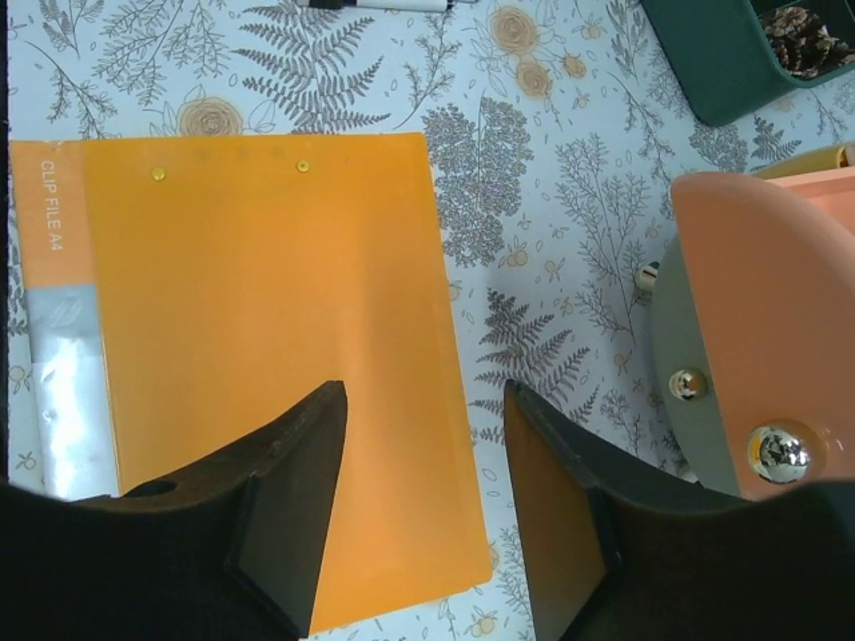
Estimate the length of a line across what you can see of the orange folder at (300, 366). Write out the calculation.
True span ≈ 21.3 cm
Edge pixels: (110, 395), (455, 343)
Span in pixels = √((455 − 110)² + (395 − 343)²) = 349 px
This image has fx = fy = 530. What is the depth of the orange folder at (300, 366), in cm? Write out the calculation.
Distance = focal length × true span / span in pixels = 530 × 21.3 / 349 = 32.3 cm
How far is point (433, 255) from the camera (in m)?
0.36
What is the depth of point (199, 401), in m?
0.31
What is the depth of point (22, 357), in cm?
30.0
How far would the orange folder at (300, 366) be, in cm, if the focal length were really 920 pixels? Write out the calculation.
Distance = focal length × true span / span in pixels = 920 × 21.3 / 349 = 56.1 cm
